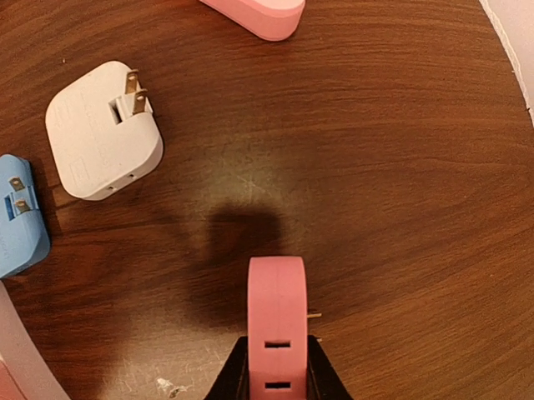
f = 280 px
### Would a rightward sideways sweep of the gripper, in the camera's view, be the direction that could clip the blue adapter located at (25, 241)?
No

### The arm nudges the white power strip located at (106, 142) directly toward the blue adapter located at (25, 241). In which image direction does the white power strip located at (106, 142) move, left or right?
Left

### If pixels are streamed from the bottom row upward, does the white power strip located at (106, 142) arrive after the blue adapter located at (25, 241)?
Yes

